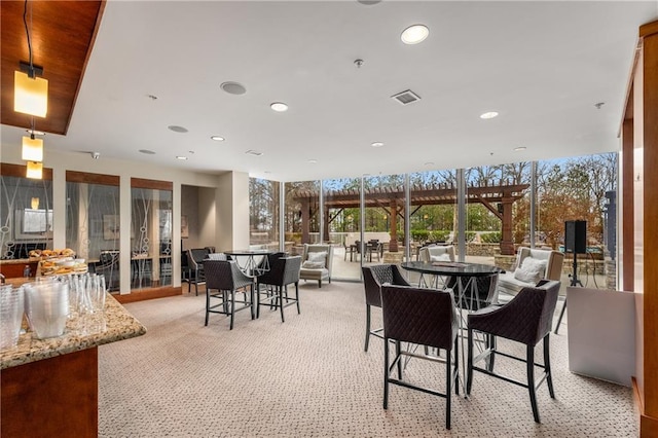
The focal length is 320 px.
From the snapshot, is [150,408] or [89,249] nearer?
[150,408]

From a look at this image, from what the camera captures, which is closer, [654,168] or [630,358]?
[654,168]

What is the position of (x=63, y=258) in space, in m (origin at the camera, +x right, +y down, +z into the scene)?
(-2.62, 0.39, 3.13)

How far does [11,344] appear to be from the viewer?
1.17 m

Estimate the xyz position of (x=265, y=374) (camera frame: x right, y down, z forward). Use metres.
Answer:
(-0.57, 1.42, 2.89)

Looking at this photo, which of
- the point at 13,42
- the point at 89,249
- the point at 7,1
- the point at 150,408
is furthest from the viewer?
the point at 89,249

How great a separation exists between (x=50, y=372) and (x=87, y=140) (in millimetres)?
3997

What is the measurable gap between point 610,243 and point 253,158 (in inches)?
244

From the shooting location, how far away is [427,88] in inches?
107

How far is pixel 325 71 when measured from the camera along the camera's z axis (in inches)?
95.0

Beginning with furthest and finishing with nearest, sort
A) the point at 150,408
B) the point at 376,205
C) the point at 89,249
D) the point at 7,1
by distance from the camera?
the point at 376,205
the point at 89,249
the point at 150,408
the point at 7,1

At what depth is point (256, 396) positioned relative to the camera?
2527 mm

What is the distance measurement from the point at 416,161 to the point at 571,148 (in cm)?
223

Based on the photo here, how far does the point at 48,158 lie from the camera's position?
4859 millimetres

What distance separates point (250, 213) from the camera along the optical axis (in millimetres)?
7461

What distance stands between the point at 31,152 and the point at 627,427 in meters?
4.99

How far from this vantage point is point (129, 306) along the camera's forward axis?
5.41 metres

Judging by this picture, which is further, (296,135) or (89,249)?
(89,249)

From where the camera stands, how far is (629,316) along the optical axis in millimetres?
2613

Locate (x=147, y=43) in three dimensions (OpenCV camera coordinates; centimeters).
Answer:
(-117, -113, 205)

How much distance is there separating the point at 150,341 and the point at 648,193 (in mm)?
4678

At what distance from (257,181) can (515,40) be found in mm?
6463

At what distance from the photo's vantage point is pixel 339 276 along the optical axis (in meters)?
7.89
